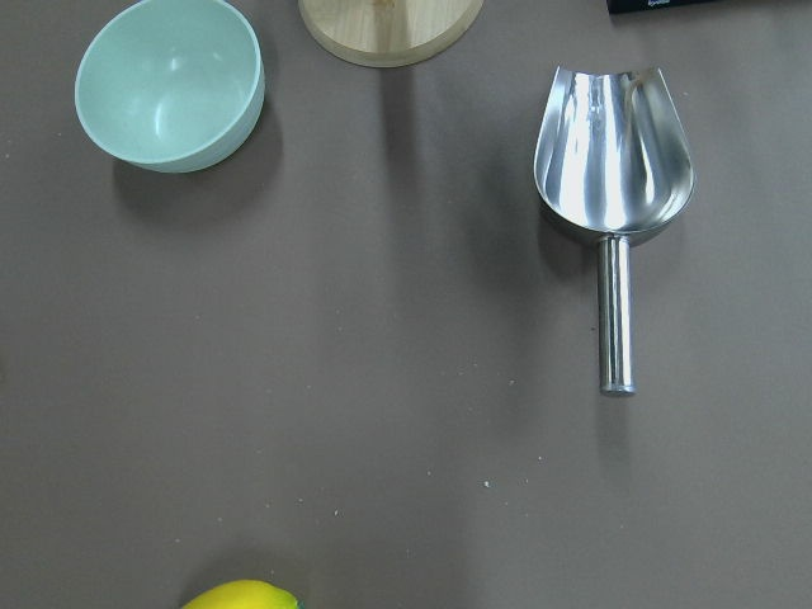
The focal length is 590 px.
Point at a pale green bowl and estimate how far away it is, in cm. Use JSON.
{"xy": [170, 79], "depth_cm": 45.6}
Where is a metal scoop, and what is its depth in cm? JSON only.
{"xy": [613, 159], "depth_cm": 38.4}
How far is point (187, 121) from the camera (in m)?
0.451
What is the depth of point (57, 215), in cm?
45.1
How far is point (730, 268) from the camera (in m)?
0.380
